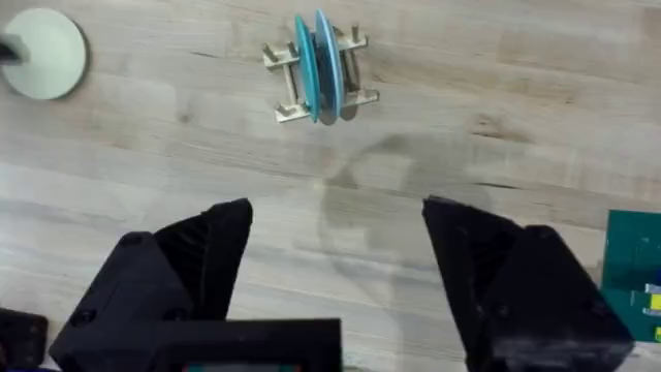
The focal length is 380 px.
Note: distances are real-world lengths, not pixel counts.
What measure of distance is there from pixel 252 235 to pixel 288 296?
0.092 metres

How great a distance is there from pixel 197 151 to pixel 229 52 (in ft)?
0.435

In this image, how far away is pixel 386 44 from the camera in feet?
1.532

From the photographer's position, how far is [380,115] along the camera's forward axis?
1.549ft

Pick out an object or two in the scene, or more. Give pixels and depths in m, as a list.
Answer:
- rack (284, 54): 0.459 m

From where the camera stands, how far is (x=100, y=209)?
49.8cm

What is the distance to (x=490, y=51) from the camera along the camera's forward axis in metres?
0.461

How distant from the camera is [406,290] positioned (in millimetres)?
483

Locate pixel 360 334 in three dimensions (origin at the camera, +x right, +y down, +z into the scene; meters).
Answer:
(0.034, 0.199, 0.489)

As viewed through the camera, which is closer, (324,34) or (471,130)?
(324,34)

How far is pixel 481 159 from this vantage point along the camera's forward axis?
46.9 cm

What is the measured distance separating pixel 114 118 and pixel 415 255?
1.403 feet

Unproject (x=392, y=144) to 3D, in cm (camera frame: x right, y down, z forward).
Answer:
(7.3, -4.6, 47.3)

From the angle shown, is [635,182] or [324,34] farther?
[635,182]

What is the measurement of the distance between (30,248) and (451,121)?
0.579m

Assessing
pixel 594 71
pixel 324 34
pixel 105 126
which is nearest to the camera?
pixel 324 34

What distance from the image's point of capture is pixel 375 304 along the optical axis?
486mm

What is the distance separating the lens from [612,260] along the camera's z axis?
0.464 meters
